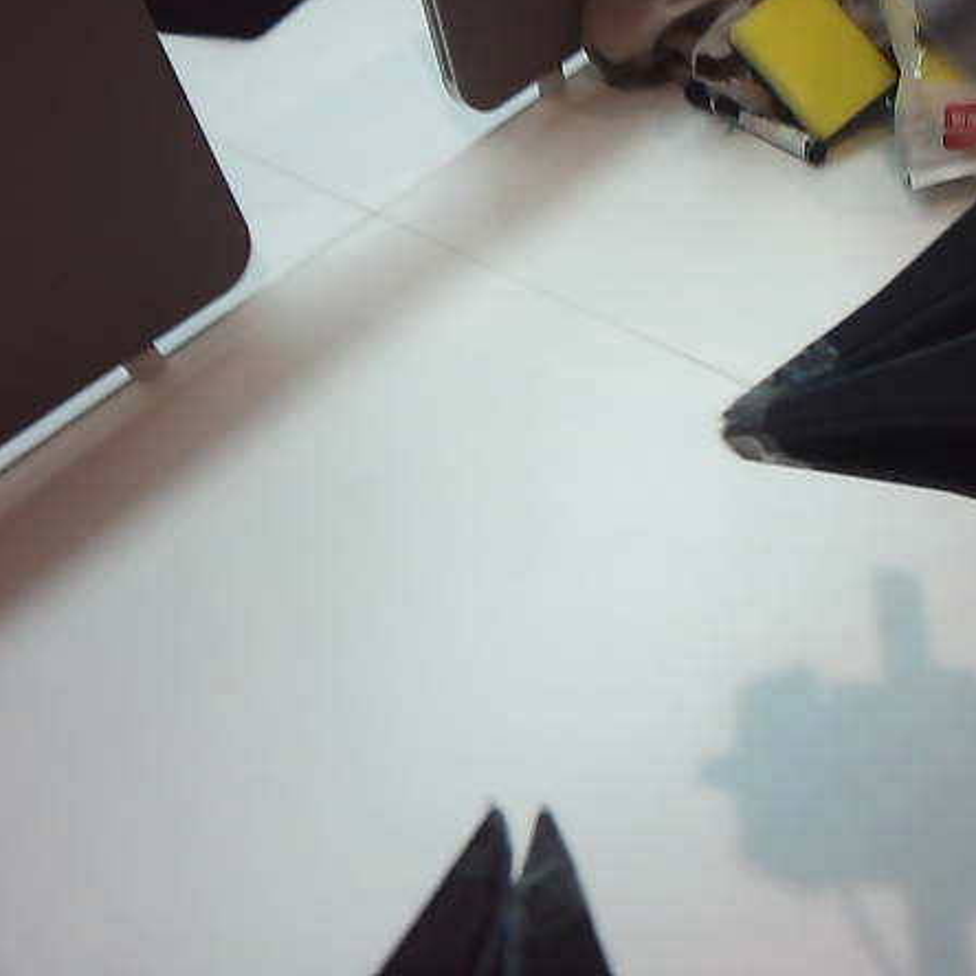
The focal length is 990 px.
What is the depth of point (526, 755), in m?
0.45
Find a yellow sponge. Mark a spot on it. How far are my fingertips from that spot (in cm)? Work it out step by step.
Where the fingertips would meet: pixel (516, 851), depth ≈ 9.5 cm
Yellow sponge: pixel (799, 40), depth ≈ 71.5 cm
Forward = object depth − fingertip depth = 71.5 − 9.5 = 62.0 cm
Right of the fingertips ≈ 14.1 cm
Down from the fingertips ≈ -33.1 cm
Straight-line distance = √(forward² + right² + down²) = √(62.0² + 14.1² + (-33.1)²) = 71.7 cm
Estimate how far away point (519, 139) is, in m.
0.80
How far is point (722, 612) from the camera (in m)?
0.48
